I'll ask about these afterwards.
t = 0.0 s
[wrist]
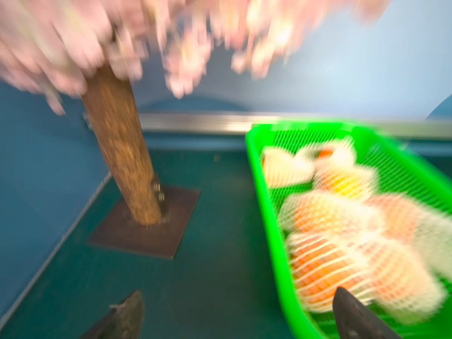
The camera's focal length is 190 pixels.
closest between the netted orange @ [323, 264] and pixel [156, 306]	The netted orange @ [323, 264]
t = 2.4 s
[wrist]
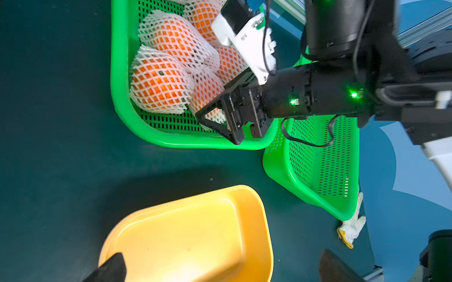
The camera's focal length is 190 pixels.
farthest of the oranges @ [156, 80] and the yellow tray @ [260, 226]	The yellow tray
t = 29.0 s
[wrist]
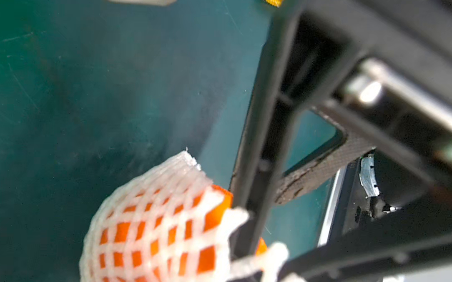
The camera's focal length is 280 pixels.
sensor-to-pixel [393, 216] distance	7.3 centimeters
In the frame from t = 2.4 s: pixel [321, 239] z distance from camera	51.1 centimeters
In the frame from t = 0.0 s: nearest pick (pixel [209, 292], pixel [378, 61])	Pixel [209, 292]
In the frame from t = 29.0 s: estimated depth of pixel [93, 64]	14.9 centimeters
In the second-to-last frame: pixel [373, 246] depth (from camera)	66.9 centimeters
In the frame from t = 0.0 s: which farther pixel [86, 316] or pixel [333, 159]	Pixel [333, 159]
